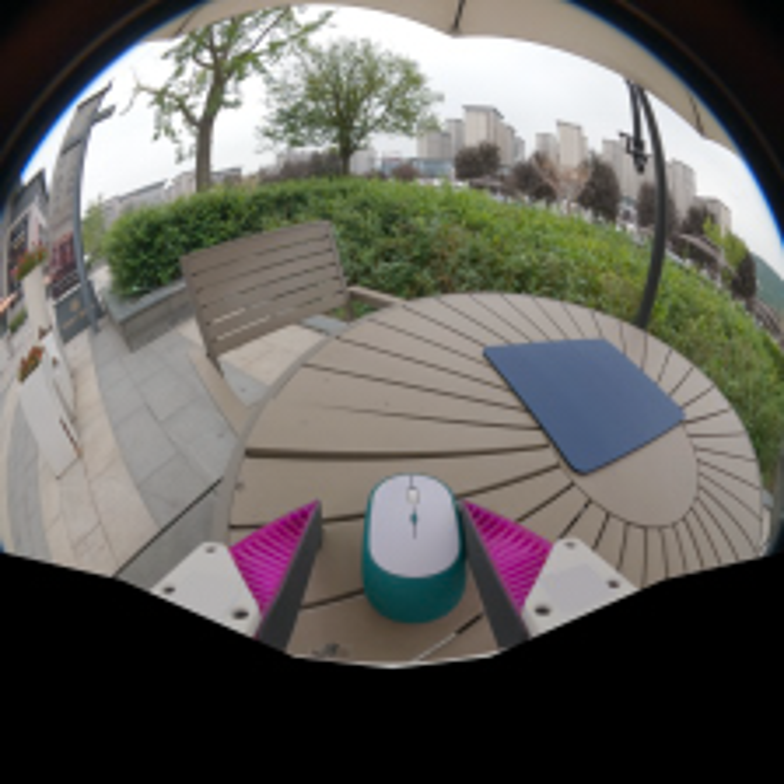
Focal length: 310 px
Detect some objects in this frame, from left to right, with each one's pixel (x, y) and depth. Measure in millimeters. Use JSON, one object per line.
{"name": "brown slatted chair", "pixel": [257, 285], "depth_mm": 720}
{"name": "teal and white computer mouse", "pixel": [414, 565], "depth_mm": 122}
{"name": "dark blue mouse pad", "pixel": [589, 397], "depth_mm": 292}

